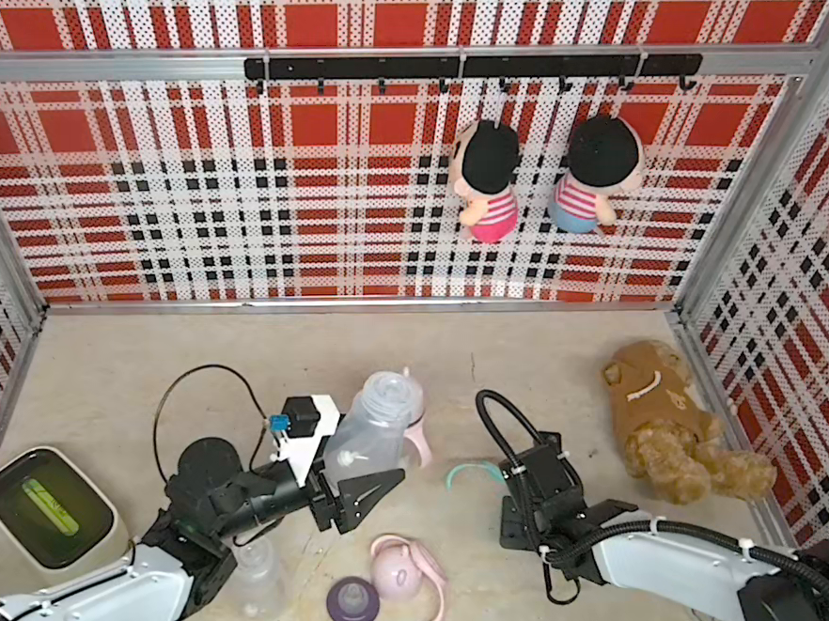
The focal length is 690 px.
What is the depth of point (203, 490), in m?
0.61
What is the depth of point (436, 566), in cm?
91.7
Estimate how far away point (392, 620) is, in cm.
87.6
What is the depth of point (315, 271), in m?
1.26
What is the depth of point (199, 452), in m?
0.64
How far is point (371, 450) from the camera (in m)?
0.74
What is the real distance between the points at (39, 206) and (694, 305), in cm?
114.1
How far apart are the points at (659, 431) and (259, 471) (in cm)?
58.4
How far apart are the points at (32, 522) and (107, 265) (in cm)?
50.8
